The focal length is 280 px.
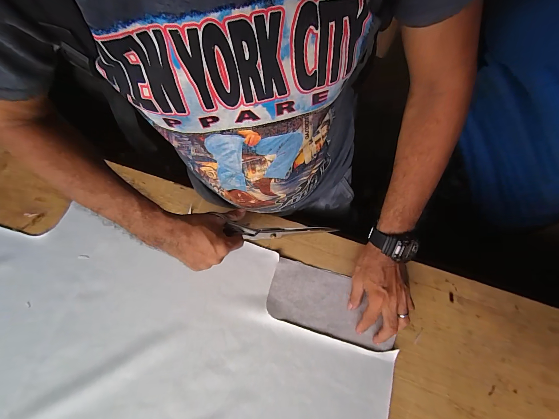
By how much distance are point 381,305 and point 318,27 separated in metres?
0.368

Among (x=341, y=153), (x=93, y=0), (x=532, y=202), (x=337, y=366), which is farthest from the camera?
(x=532, y=202)

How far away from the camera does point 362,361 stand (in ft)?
1.472

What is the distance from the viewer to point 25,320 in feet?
1.621

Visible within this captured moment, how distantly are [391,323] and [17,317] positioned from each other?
636 millimetres

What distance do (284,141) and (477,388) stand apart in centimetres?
49.8

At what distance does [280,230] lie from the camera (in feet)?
1.603

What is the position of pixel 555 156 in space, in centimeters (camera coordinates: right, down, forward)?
(81.3, -15.6, 78.5)

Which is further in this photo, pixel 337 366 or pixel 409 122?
pixel 337 366

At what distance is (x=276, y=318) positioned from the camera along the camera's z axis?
1.563 feet

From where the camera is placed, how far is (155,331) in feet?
1.575

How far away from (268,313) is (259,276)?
0.223ft

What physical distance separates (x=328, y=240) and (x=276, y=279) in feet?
0.410

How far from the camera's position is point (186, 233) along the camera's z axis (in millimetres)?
409

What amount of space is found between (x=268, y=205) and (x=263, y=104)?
0.210 meters

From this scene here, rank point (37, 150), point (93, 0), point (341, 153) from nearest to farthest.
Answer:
point (93, 0) → point (37, 150) → point (341, 153)

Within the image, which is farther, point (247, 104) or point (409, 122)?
point (409, 122)

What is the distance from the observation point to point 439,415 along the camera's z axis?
0.419m

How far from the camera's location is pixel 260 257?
524 mm

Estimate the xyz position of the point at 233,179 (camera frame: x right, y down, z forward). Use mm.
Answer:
(-64, -41, 385)

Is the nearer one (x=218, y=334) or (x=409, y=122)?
(x=409, y=122)

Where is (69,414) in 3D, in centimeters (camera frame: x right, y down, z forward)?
(-32.4, 31.7, 43.2)

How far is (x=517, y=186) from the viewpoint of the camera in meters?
0.925
